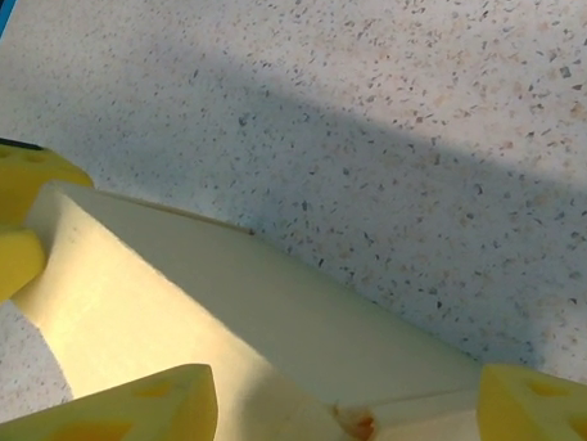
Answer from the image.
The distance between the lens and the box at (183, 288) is 125 mm.
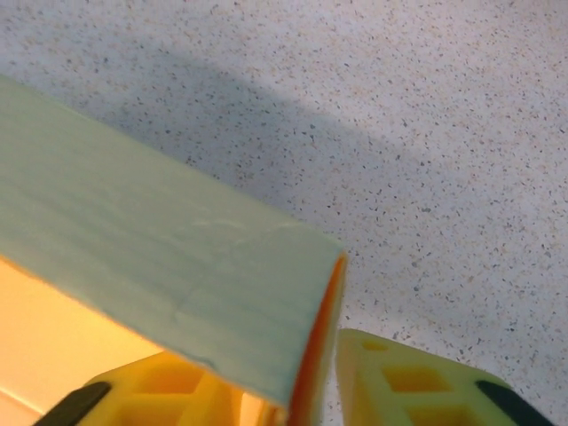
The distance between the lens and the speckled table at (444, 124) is 290 mm.
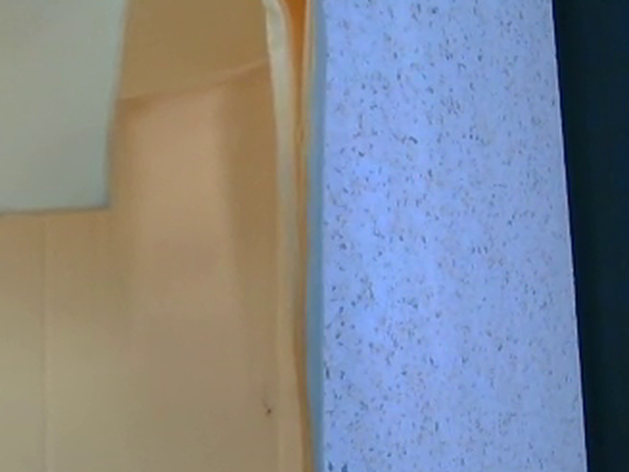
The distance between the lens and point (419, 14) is 333 mm.
